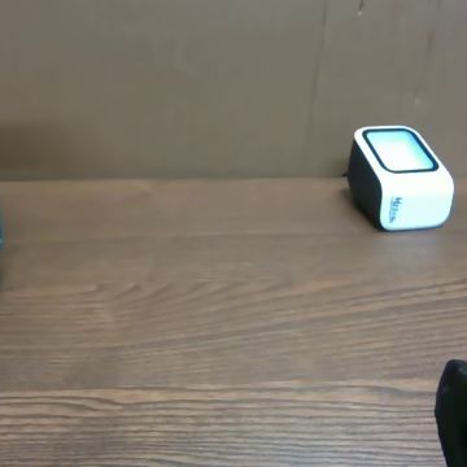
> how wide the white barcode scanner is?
11.8 cm.
